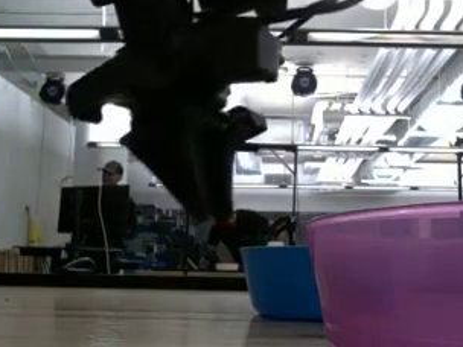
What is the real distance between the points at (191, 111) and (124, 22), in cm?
10.3
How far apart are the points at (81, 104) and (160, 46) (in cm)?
8.8
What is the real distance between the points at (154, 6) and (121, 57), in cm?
9.9
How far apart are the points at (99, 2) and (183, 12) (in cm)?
8.6
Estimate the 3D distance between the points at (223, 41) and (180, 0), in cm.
6.9
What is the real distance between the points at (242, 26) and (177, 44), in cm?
5.0
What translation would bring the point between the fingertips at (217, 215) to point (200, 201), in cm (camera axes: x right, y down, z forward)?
-1.0, -0.9, -1.8
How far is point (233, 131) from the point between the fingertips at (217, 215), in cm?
6.9
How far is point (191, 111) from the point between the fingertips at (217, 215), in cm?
7.8
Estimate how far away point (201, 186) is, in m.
0.344
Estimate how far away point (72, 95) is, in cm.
30.0
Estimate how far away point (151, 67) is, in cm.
29.8
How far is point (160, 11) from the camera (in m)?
0.361
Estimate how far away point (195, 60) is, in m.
0.348
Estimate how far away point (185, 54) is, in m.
0.343
